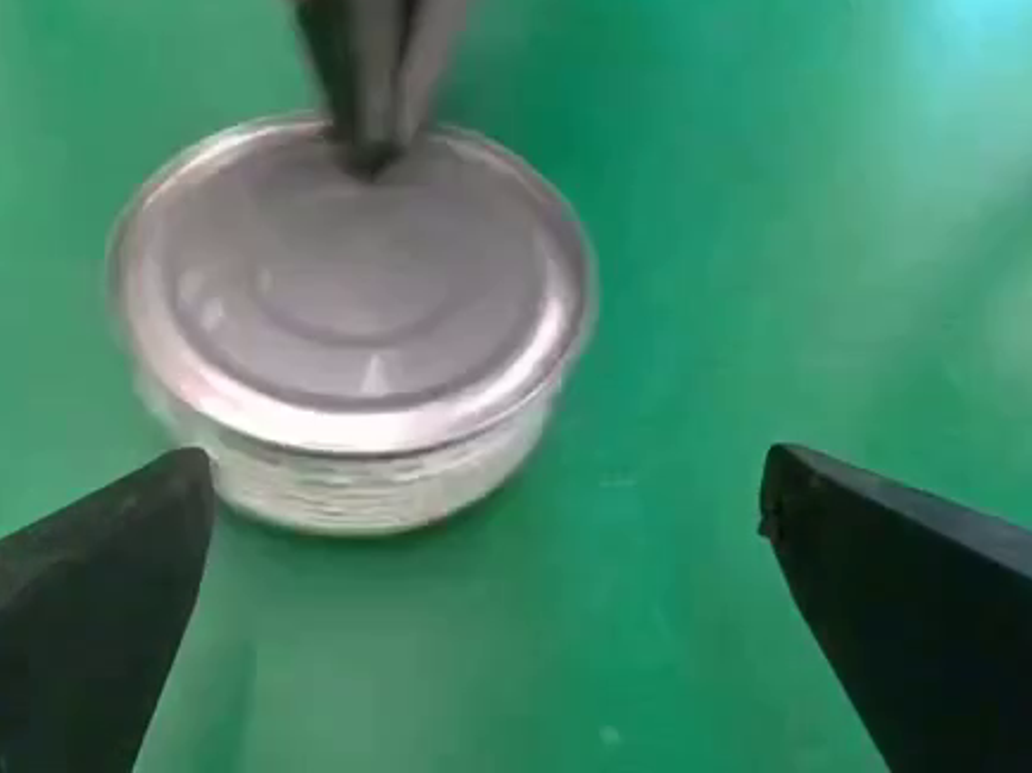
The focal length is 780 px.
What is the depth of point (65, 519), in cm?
8.2
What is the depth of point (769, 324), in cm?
19.0
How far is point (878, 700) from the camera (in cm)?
8.4
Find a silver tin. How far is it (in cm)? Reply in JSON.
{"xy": [357, 312], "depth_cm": 13.7}
